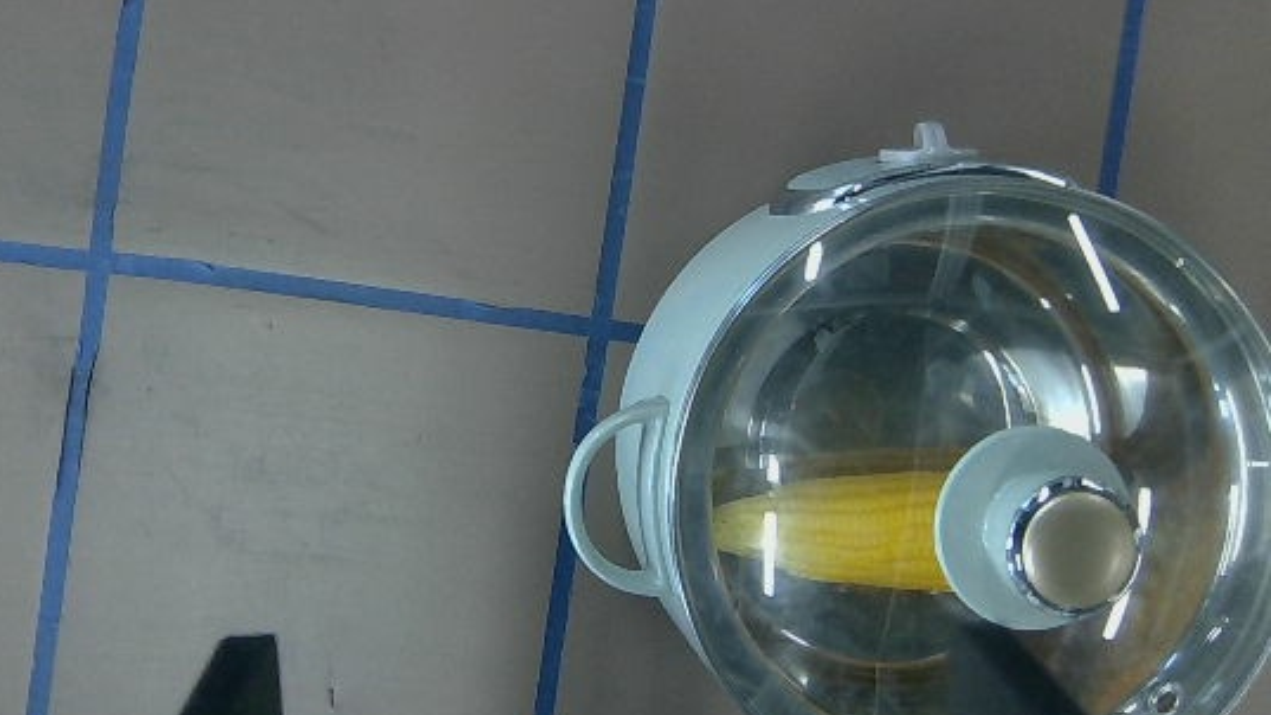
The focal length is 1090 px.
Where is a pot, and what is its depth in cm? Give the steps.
Pixel: (704, 398)
Endpoints: (744, 708), (1192, 248)
Apparent size = √((1192 - 744)² + (708 - 248)²) = 642 px
Actual size ≈ 23.9 cm
Depth = focal length · actual size / apparent size = 1090 · 23.9 / 642 = 40.6 cm
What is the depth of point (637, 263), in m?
0.532
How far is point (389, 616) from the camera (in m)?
0.530
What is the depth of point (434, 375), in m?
0.529
